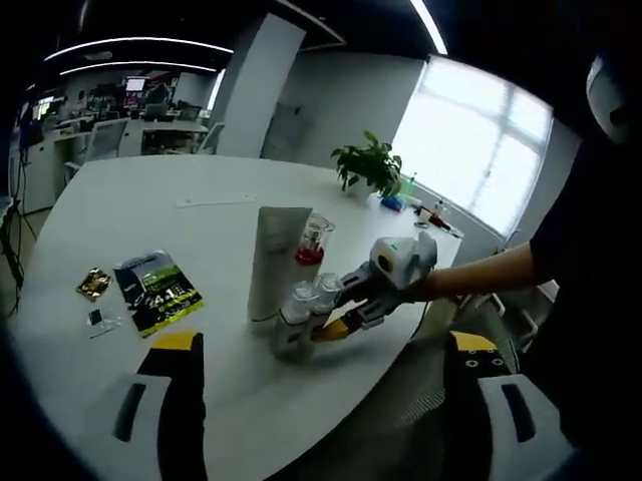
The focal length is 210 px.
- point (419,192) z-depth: 2287 mm
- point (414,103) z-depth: 2098 mm
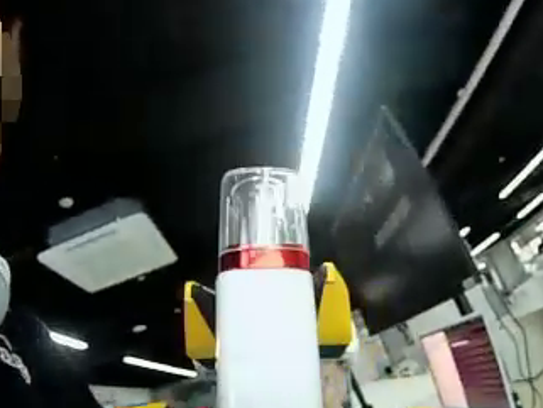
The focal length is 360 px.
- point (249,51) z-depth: 2121 mm
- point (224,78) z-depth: 2230 mm
